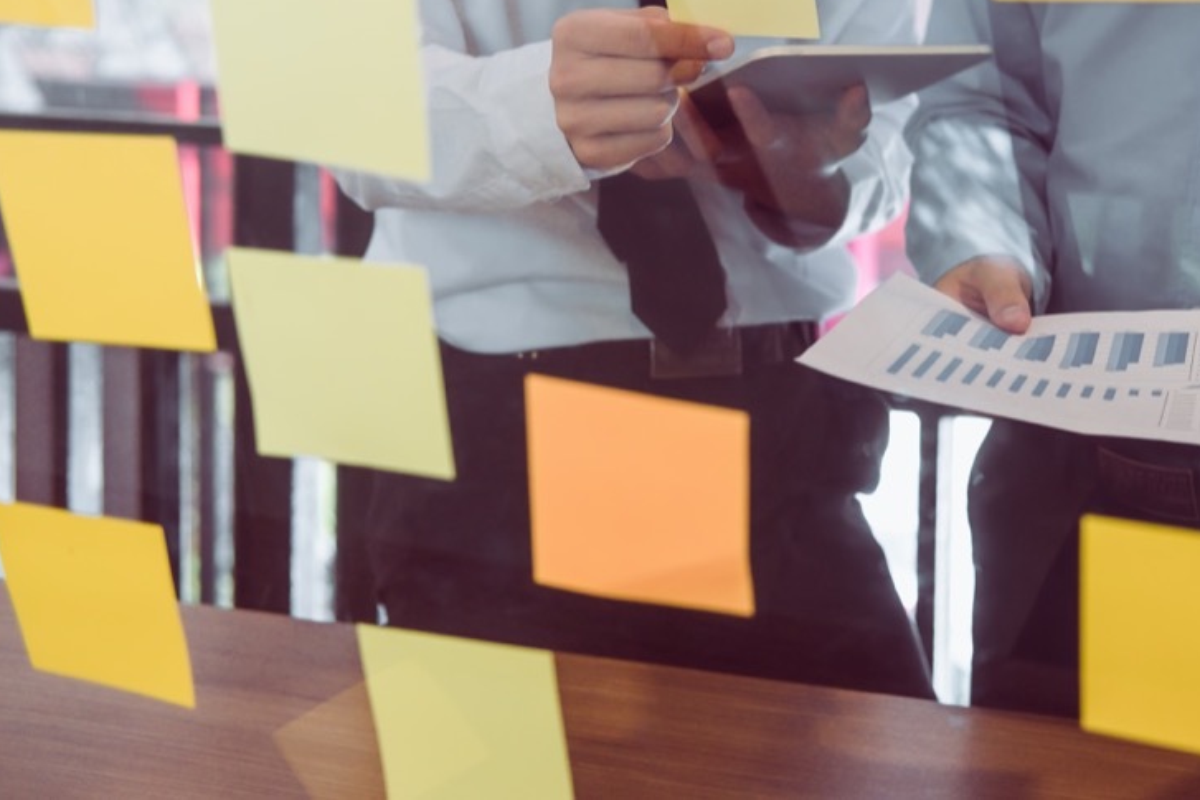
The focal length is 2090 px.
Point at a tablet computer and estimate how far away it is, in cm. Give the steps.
Pixel: (826, 76)
Opposite edges: (687, 89), (987, 55)
Span in the image = √((987 - 687)² + (89 - 55)²) = 302 px
Real span ≈ 19.0 cm
Depth = focal length · real span / span in the image = 2090 · 19.0 / 302 = 131.5 cm
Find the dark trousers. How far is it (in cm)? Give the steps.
Pixel: (791, 528)
Opposite edges: (375, 503), (882, 555)
Span in the image = √((882 - 375)² + (555 - 503)²) = 510 px
Real span ≈ 34.6 cm
Depth = focal length · real span / span in the image = 2090 · 34.6 / 510 = 141.8 cm
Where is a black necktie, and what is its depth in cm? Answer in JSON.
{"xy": [664, 203], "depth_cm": 140.3}
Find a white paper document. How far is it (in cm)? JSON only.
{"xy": [1062, 367], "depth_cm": 131.4}
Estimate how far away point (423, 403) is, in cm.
144.6
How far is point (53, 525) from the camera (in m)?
1.530
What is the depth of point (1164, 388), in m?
1.280
